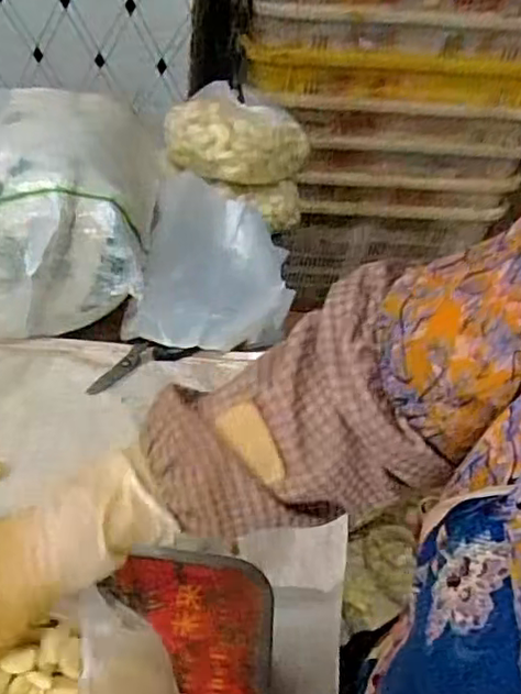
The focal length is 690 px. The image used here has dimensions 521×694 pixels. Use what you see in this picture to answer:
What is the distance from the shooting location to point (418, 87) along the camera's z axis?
145.9 centimetres

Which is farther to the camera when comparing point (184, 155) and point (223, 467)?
point (184, 155)

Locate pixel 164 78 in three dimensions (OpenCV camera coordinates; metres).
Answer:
(-0.187, -0.488, 1.338)

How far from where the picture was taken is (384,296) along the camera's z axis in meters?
0.370

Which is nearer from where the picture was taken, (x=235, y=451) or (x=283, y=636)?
(x=235, y=451)

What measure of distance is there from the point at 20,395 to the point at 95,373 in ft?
0.280

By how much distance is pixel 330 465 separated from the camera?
1.173ft

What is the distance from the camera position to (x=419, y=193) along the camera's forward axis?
5.313ft

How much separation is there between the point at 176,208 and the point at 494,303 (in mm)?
626

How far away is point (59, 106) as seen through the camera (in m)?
0.796

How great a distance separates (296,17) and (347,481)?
1.173 meters

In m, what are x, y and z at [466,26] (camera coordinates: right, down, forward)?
(0.360, -0.565, 1.381)

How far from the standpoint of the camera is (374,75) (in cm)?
144.1

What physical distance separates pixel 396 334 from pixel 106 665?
0.888ft

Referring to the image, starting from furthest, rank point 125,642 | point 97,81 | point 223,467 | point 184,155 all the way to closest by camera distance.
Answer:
1. point 97,81
2. point 184,155
3. point 125,642
4. point 223,467

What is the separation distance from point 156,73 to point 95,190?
0.721 m

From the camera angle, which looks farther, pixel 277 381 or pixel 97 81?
pixel 97 81

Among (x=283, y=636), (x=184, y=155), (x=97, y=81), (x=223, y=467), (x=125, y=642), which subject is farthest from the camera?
(x=97, y=81)

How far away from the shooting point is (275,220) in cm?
95.0

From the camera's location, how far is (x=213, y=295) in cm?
84.0

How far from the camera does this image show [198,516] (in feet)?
1.169

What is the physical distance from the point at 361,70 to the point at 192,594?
1202mm

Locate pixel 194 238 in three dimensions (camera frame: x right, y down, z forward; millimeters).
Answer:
(-87, -131, 878)
